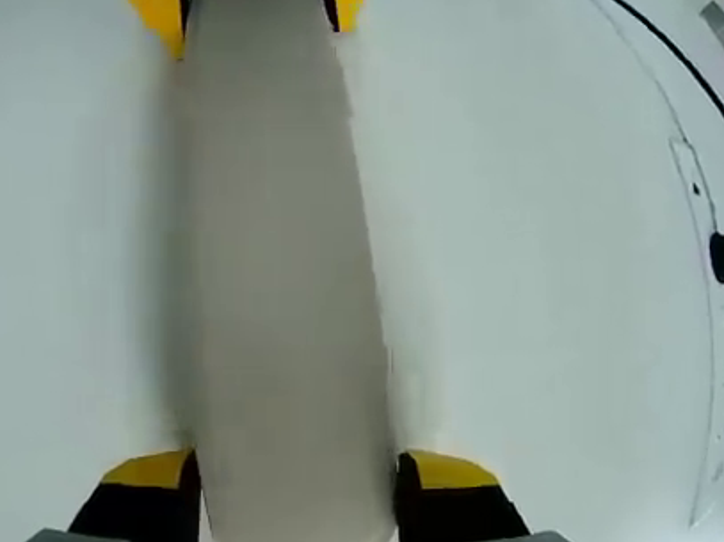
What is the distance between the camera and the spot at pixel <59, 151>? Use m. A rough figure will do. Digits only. 0.12
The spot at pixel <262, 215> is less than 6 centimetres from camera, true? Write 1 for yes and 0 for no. 0
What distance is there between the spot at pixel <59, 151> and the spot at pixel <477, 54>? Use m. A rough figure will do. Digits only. 0.21
